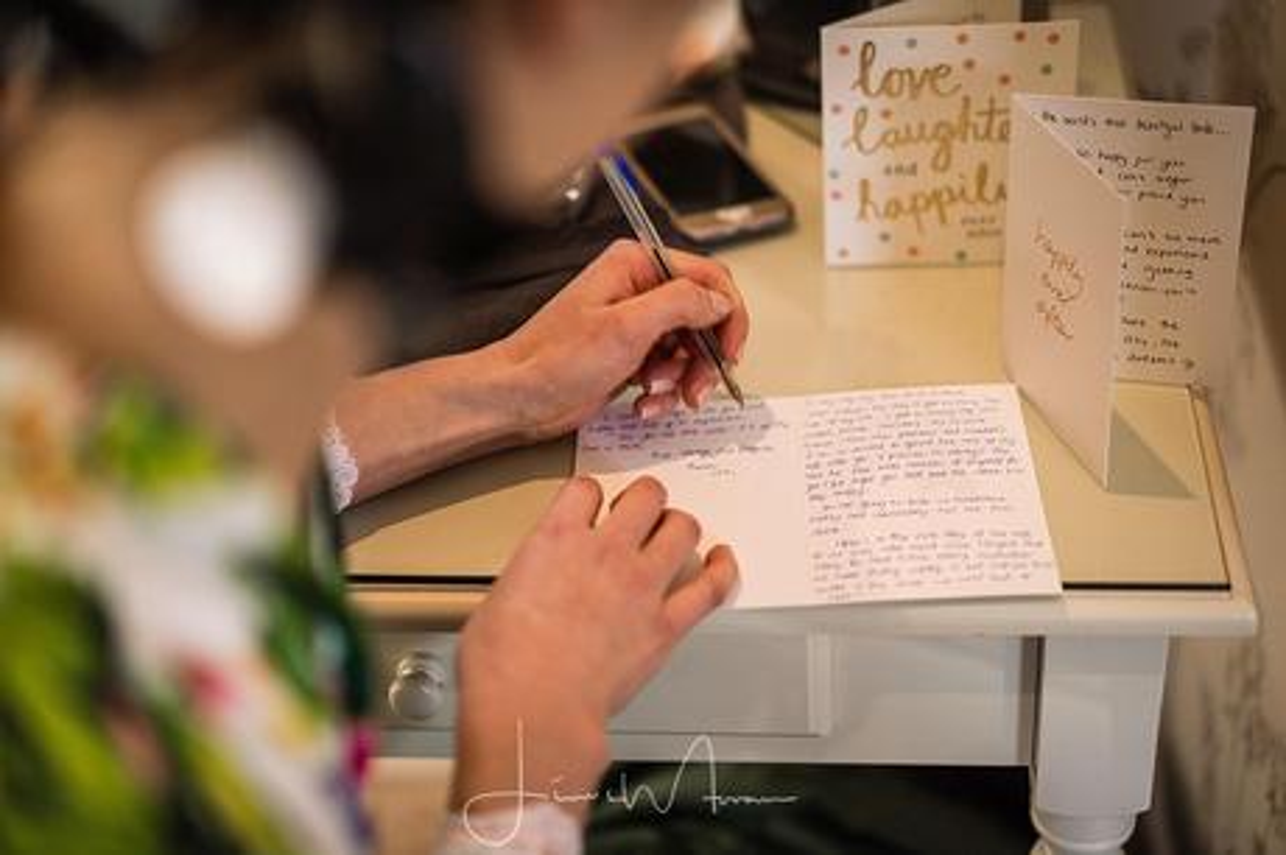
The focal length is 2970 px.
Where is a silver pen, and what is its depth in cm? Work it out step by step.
Pixel: (666, 269)
Edges: (605, 155), (742, 406)
Apparent span = sqrt((742 - 605)^2 + (406 - 155)^2) = 286 px
True span: about 15.5 cm
Depth = focal length * true span / apparent span = 2970 * 15.5 / 286 = 161.0 cm
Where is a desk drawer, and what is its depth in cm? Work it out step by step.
Pixel: (781, 699)
Edges: (384, 705), (1032, 699)
Apparent span = sqrt((1032 - 384)^2 + (705 - 699)^2) = 648 px
True span: about 34.5 cm
Depth = focal length * true span / apparent span = 2970 * 34.5 / 648 = 158.1 cm
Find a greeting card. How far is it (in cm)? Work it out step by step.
Pixel: (1119, 252)
Edges: (1077, 454), (1150, 104)
Apparent span = sqrt((1150 - 1077)^2 + (454 - 104)^2) = 358 px
True span: about 18.9 cm
Depth = focal length * true span / apparent span = 2970 * 18.9 / 358 = 156.8 cm
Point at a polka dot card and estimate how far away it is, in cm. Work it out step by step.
Pixel: (926, 135)
Edges: (845, 264), (996, 23)
Apparent span = sqrt((996 - 845)^2 + (264 - 23)^2) = 284 px
True span: about 16.3 cm
Depth = focal length * true span / apparent span = 2970 * 16.3 / 284 = 170.5 cm
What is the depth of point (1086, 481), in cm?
155.2
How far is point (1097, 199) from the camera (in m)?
1.488
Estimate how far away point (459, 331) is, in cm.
164.0
